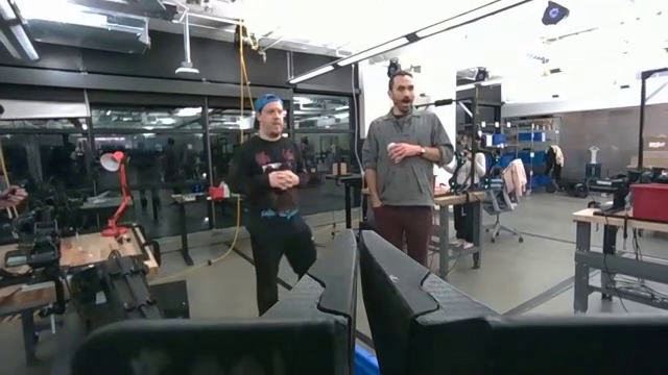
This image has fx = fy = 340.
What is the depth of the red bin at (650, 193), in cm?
215.0
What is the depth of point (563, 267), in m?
3.635
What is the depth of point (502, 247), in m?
4.394
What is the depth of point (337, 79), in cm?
587.8
